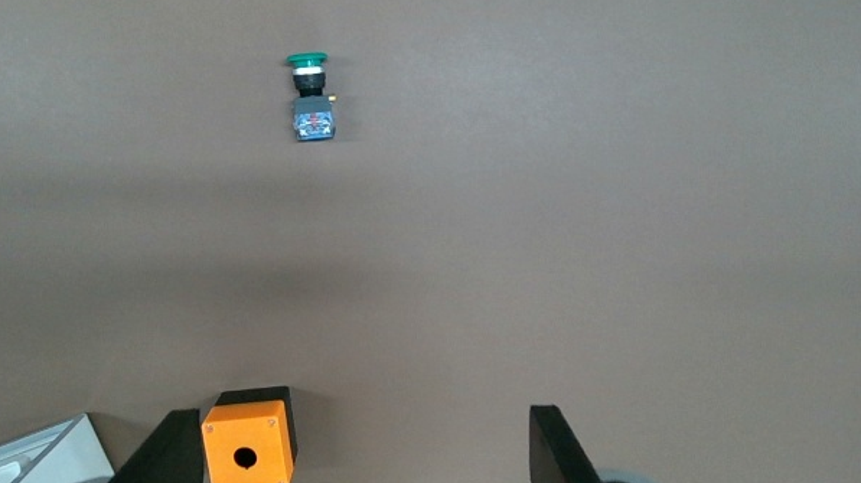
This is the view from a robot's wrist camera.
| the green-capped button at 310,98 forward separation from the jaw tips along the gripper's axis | 14.1 inches |
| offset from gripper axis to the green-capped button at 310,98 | 2.7 inches left; 4.9 inches up |
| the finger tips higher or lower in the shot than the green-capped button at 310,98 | lower |
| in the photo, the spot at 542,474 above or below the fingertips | below |
